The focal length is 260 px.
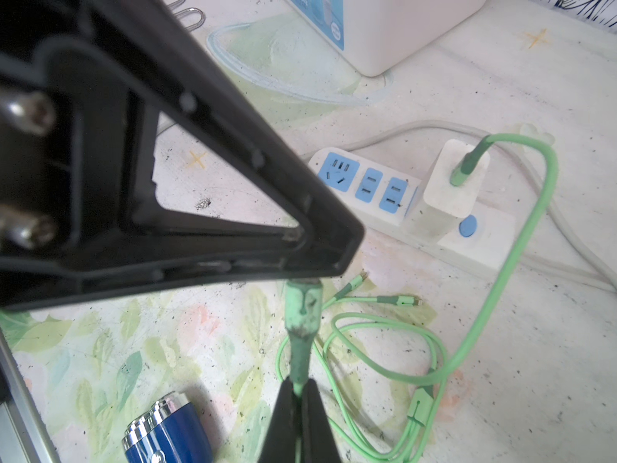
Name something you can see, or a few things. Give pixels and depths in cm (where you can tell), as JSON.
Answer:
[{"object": "adapter", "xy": [453, 188], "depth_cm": 18.3}, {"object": "strip", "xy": [493, 245], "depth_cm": 22.2}, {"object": "green cable", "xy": [298, 320]}]

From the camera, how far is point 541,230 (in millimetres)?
253

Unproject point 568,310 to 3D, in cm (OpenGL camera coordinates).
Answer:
(22.3, -6.3, -22.8)

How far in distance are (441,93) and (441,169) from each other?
178 millimetres

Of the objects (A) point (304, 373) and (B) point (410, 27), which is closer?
(A) point (304, 373)

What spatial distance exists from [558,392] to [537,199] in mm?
159

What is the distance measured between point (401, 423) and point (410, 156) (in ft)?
0.785

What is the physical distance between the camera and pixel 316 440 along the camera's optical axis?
6.3 centimetres

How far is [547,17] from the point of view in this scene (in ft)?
1.107

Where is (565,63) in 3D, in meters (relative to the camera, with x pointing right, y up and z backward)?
(0.292, 0.178, -0.313)

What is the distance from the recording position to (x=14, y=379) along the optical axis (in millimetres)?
244

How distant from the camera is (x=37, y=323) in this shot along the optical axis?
0.260m

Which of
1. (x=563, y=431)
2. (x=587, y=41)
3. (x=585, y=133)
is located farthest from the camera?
(x=587, y=41)

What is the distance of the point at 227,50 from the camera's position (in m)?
0.369

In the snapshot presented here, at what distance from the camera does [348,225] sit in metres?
0.067

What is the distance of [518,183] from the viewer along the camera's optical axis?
27.1 cm

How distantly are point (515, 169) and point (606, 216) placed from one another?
0.083m

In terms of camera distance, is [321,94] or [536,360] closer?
[536,360]
